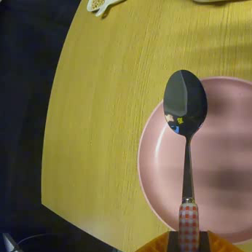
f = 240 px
1. What's the distance between point column 100, row 15 and point column 23, row 167?
[a] 504 mm
[b] 742 mm
[b] 742 mm
2. what's the gap in depth from point column 112, row 170 to point column 23, row 167
[a] 951 mm
[b] 554 mm
[b] 554 mm
3. So how far is point column 110, row 76 from point column 34, row 225?
[a] 926 mm
[b] 1418 mm
[a] 926 mm
4. Judging by depth only, is point column 100, row 15 nearer to the viewer than point column 34, row 225?
[a] No
[b] Yes
[b] Yes
5. Estimate, in the real 3D scene, the distance from point column 244, row 224 to point column 97, row 183.
[a] 263 mm
[b] 749 mm
[c] 156 mm
[d] 444 mm
[a] 263 mm
6. Does point column 244, row 224 or point column 97, row 183 sit farther from the camera?
[a] point column 244, row 224
[b] point column 97, row 183
[b] point column 97, row 183
7. Can you tell how far point column 110, row 76 is from the camera?
[a] 718 mm
[b] 426 mm
[b] 426 mm
